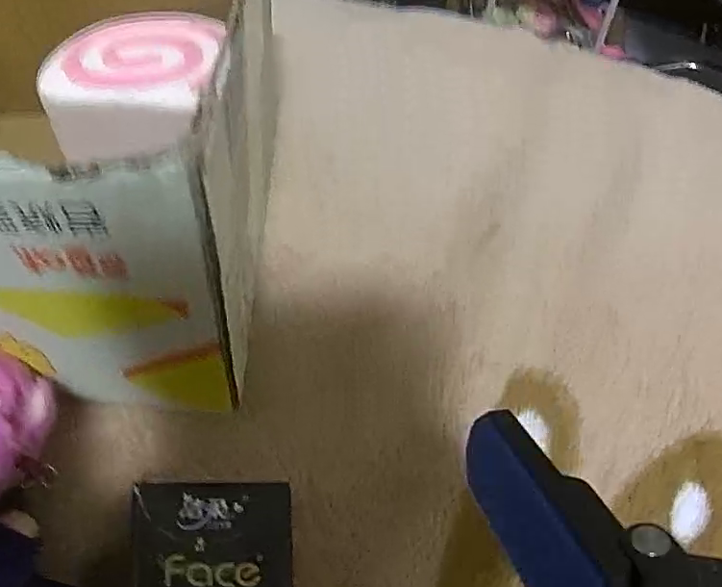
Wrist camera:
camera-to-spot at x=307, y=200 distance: 237 mm
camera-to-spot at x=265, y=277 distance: 216 mm
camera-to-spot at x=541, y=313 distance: 221 mm
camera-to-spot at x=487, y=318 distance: 217 mm
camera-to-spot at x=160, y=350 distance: 144 mm
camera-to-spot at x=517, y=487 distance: 94 mm
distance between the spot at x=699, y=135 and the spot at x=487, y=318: 190 mm
